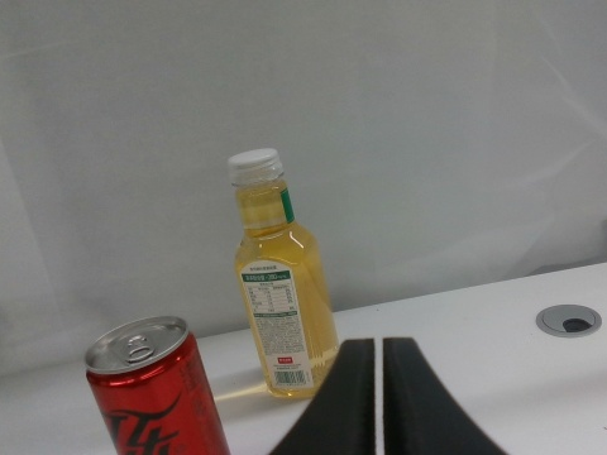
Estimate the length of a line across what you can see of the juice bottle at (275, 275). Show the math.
Physical size: about 6.6 cm
Endpoints: (239, 284), (320, 265)
Size in the image = sqrt((320 - 239)^2 + (284 - 265)^2) = 83 px
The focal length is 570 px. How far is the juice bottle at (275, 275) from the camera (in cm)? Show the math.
Depth = focal length * physical size / size in the image = 570 * 6.6 / 83 = 45.3 cm
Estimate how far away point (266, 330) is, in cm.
45.6
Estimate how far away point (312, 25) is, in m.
0.53
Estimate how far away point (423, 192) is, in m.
0.60
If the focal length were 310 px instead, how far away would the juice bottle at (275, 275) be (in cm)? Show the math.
Depth = focal length * physical size / size in the image = 310 * 6.6 / 83 = 24.7 cm
